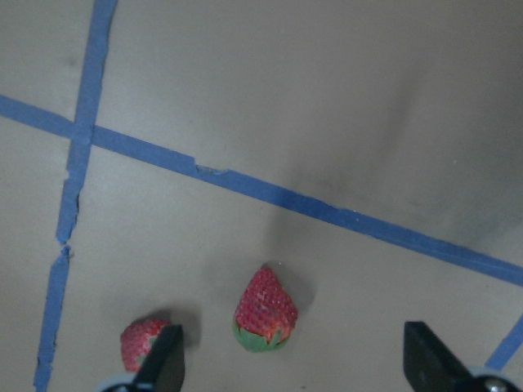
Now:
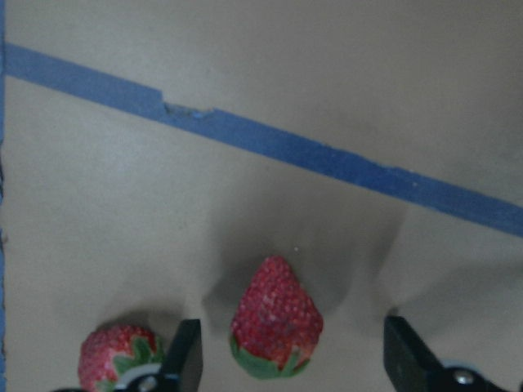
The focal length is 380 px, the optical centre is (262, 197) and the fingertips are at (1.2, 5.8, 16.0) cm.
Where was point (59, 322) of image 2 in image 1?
[103, 318]
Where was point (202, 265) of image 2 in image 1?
[213, 274]
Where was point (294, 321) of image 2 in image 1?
[278, 310]
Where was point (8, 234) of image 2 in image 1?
[74, 251]
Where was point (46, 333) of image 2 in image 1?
[92, 327]
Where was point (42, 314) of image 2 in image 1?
[90, 312]
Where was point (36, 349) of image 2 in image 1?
[81, 340]
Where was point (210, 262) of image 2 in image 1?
[219, 272]
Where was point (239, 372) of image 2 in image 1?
[238, 347]
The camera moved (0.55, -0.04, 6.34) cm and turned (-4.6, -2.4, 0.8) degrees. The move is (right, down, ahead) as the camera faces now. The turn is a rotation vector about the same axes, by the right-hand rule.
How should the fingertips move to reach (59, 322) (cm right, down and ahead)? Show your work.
Match in image 1: (103, 318)
Lens distortion: small
Corrected for the turn = (103, 318) rotated by (4.6, 2.4, -0.8) degrees = (126, 286)
Disparity in x = 126 - 59 = 67 px
Pixels from centre = 126 - 262 = -136 px
Depth = (focal length · move right - pixels from centre · move ahead) / disparity = (380 · 0.55 - (-136) · 6.34) / 67 = (209 - (-862.24)) / 67 = 1071.24 / 67 = 16.0 cm
Right of the camera = (x - centre x) · depth / focal length = (59 - 262) · 16.0 / 380 = -8.5 cm
Down from the camera = (y - centre y) · depth / focal length = (322 - 197) · 16.0 / 380 = 5.3 cm
Offset = (right, down, depth) - fingertips = (-8.5, 5.3, 16.0) - (1.2, 5.8, 16.0) = (-9.7, -0.5, 0.0) cm
Would the fingertips close on that exact spot? no
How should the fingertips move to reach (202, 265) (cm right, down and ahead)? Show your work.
Match in image 1: (213, 274)
Lens distortion: small
Corrected for the turn = (213, 274) rotated by (4.6, 2.4, -0.8) degrees = (230, 243)
Disparity in x = 230 - 202 = 28 px
Pixels from centre = 230 - 262 = -32 px
Depth = (focal length · move right - pixels from centre · move ahead) / disparity = (380 · 0.55 - (-32) · 6.34) / 28 = (209 - (-202.88)) / 28 = 411.88 / 28 = 14.7 cm
Right of the camera = (x - centre x) · depth / focal length = (202 - 262) · 14.7 / 380 = -2.3 cm
Down from the camera = (y - centre y) · depth / focal length = (265 - 197) · 14.7 / 380 = 2.6 cm
Offset = (right, down, depth) - fingertips = (-2.3, 2.6, 14.7) - (1.2, 5.8, 16.0) = (-3.5, -3.2, -1.3) cm
Would the fingertips close on that exact spot? no
